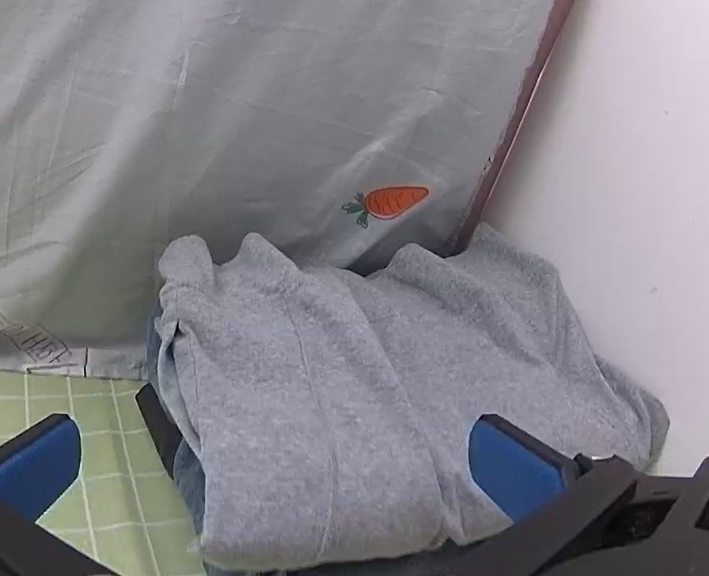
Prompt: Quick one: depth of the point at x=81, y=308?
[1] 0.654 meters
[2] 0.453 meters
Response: 2

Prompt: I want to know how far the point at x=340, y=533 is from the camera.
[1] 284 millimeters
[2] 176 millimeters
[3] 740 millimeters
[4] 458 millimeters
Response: 1

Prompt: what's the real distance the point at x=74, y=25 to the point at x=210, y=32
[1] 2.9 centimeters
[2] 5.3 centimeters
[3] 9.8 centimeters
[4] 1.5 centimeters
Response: 3

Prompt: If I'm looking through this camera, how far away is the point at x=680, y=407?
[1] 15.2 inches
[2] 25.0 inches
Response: 1

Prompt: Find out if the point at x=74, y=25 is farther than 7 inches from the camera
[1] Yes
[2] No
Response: 1

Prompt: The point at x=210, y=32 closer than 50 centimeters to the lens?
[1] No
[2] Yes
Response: 2

